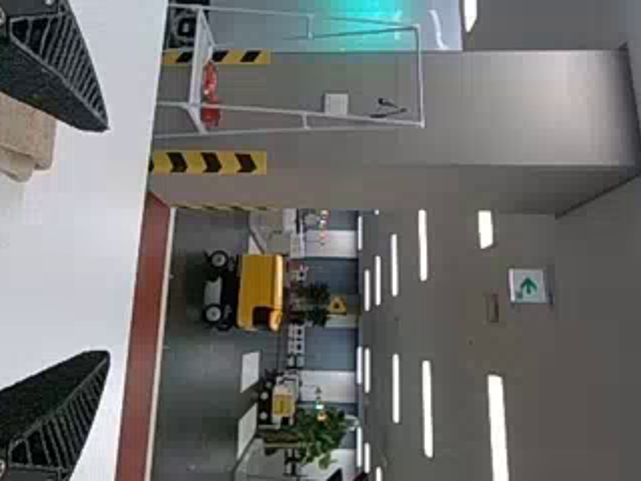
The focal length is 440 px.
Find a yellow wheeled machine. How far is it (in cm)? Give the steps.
Position in the image: (243, 293)
Opposite edges: (243, 255), (243, 327)
Apparent span = 327 - 255 = 72 px
Actual span ~ 70.2 cm
Distance from the camera = focal length * actual span / apparent span = 440 * 70.2 / 72 = 429.0 cm
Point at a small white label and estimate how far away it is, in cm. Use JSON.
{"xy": [529, 293], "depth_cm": 299.3}
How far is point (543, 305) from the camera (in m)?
3.133
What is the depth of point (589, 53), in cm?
233.2
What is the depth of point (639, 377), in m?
2.195
